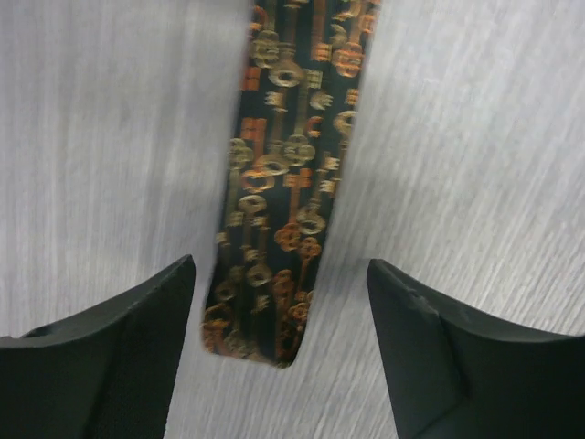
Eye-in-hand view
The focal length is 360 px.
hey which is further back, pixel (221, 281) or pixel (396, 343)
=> pixel (221, 281)
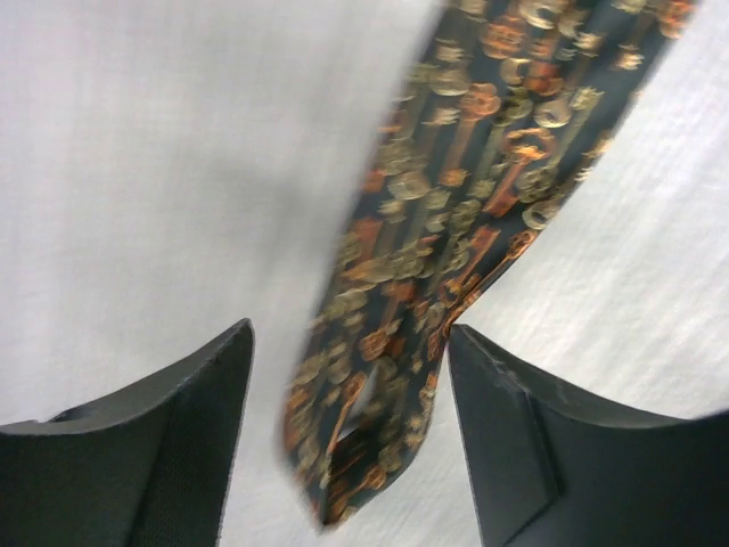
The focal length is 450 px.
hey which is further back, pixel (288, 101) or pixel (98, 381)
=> pixel (98, 381)
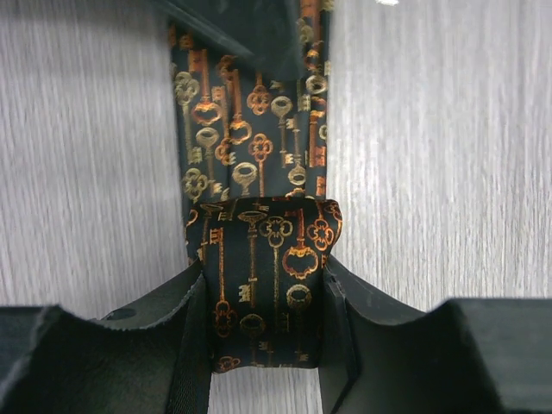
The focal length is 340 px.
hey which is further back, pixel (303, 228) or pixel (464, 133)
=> pixel (464, 133)
